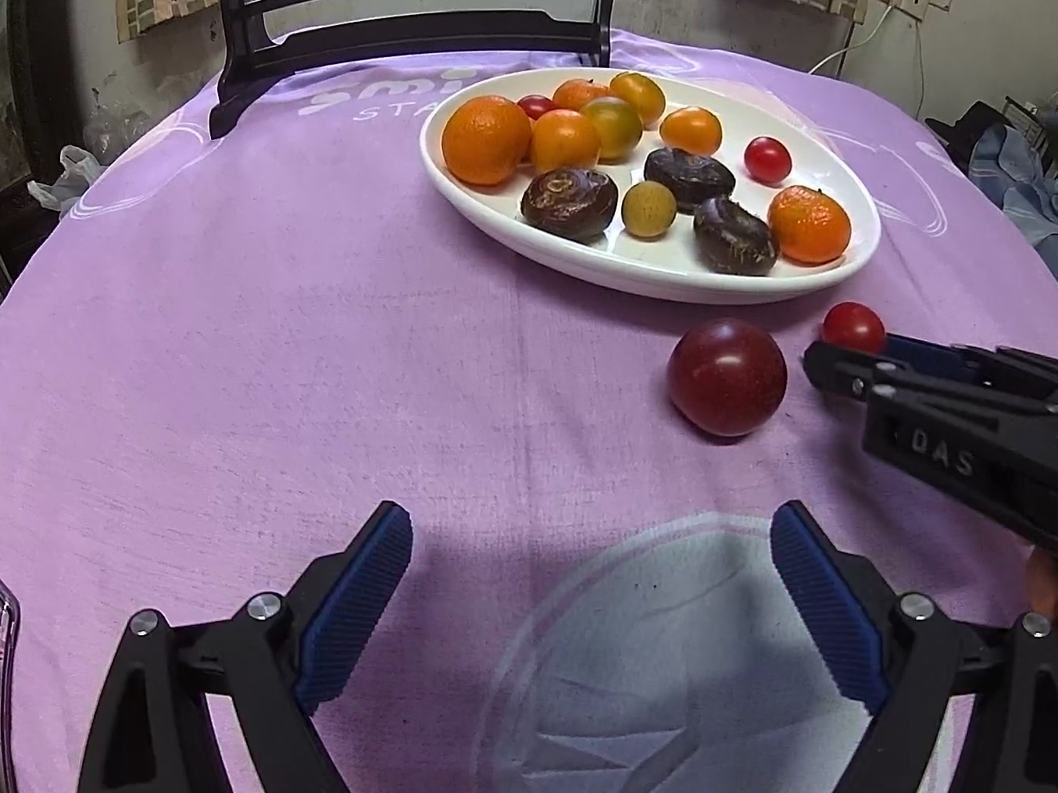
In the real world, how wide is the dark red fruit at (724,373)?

Close to 3.9 cm.

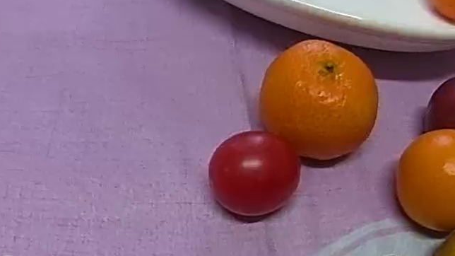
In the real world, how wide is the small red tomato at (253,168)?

Close to 3.0 cm.

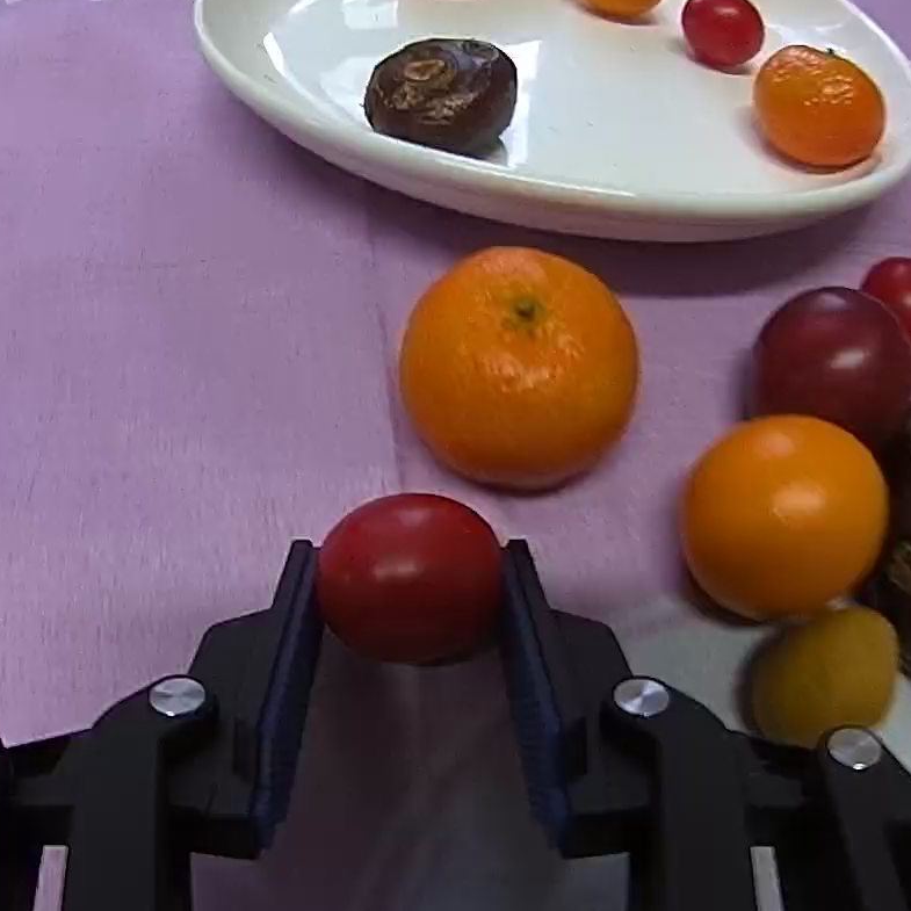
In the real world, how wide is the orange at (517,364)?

Close to 4.3 cm.

